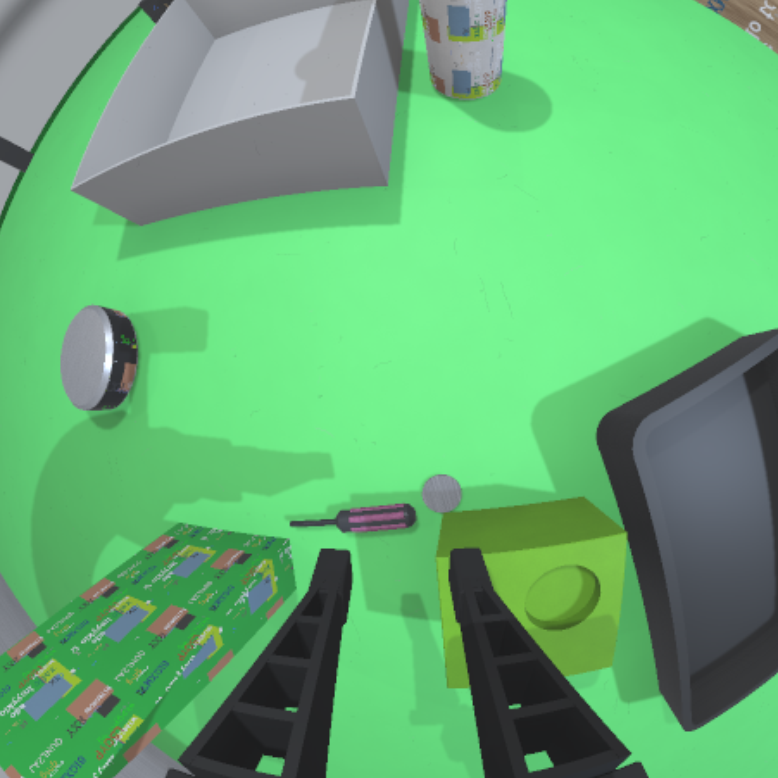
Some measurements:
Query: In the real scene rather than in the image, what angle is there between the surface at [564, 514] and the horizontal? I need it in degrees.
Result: 90°.
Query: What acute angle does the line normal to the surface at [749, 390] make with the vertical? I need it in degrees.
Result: 0°.
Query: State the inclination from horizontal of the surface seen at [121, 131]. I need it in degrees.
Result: 90°.
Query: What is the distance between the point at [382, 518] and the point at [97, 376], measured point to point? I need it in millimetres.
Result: 232 millimeters.
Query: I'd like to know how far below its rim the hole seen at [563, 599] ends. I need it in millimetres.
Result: 8 millimeters.
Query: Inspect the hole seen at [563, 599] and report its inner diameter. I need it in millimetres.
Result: 36 millimeters.
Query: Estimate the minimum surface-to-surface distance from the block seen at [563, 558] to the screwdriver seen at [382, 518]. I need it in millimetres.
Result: 15 millimeters.
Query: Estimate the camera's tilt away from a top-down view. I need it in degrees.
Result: 11°.
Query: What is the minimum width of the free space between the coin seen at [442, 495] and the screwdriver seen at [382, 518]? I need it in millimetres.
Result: 7 millimeters.
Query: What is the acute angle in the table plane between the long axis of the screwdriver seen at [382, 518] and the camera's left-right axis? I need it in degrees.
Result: 9°.
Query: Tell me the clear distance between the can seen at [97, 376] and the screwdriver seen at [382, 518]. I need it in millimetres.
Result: 171 millimeters.
